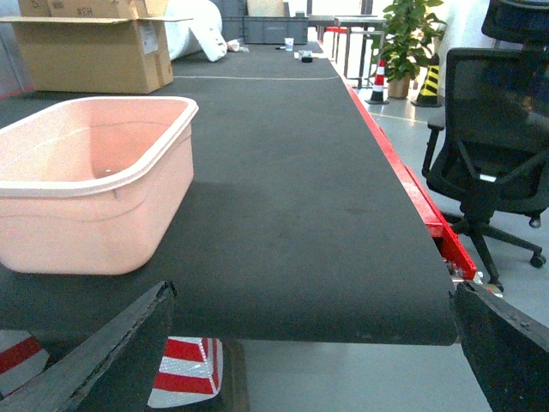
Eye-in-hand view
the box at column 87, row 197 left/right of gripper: left
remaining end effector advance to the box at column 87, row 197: 228 mm
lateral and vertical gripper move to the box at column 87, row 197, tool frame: left: 203 mm and down: 87 mm
